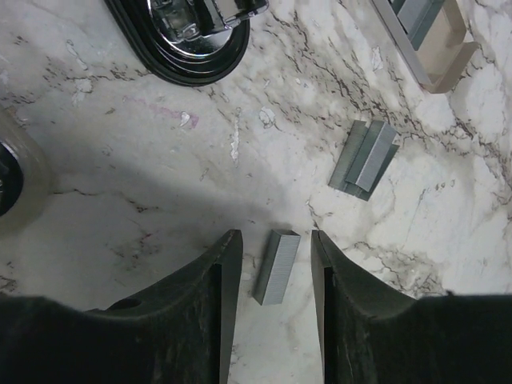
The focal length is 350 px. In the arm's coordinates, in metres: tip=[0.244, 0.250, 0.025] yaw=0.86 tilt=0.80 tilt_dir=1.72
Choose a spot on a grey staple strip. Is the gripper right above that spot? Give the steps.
Grey staple strip: at (283, 239)
Going straight down, the gripper lands at: (260, 227)
Gap right in the image ≈ 0.009 m
Gap up in the image ≈ -0.006 m
Image right, in the arm's axes = (cos(yaw), sin(yaw)) = (cos(0.86), sin(0.86)) = (0.652, 0.758)
Image up, in the arm's axes = (-sin(yaw), cos(yaw)) = (-0.758, 0.652)
Move = gap right × image right + gap up × image up = 0.009 × (0.652, 0.758) + (-0.006) × (-0.758, 0.652) = (0.010, 0.003) m
Goal = tip + move = (0.244, 0.250) + (0.010, 0.003) = (0.254, 0.253) m
Distance to move = √(0.010² + 0.003²) = 0.010 m
Lined up (within 0.02 m)? 0.010 < 0.02, so yes
